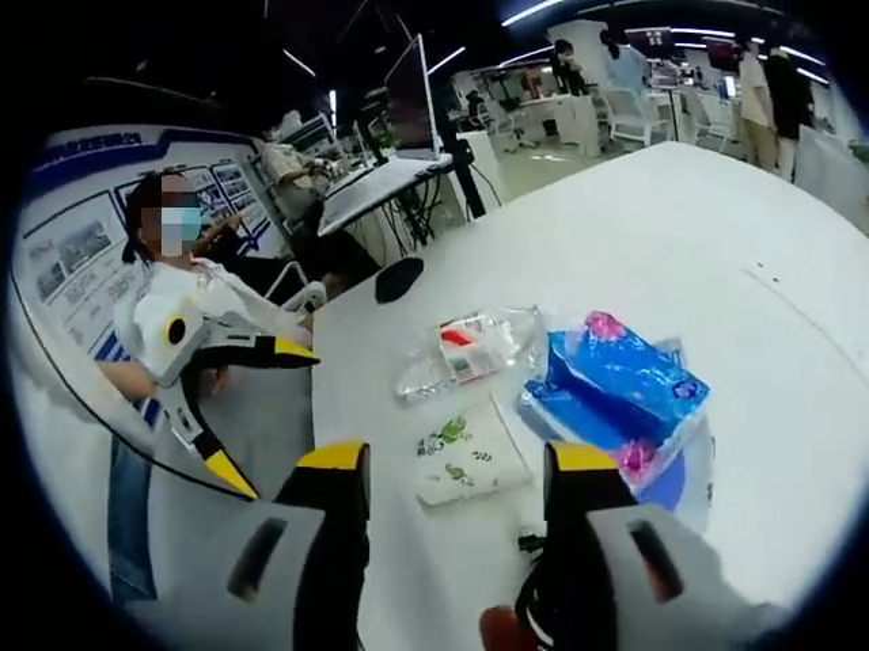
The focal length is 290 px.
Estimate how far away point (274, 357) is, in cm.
23.7
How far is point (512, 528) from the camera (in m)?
0.166
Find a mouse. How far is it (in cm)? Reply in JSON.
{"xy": [398, 278], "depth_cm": 46.4}
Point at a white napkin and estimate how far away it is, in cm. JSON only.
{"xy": [469, 455], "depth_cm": 16.9}
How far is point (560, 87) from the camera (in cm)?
318.3
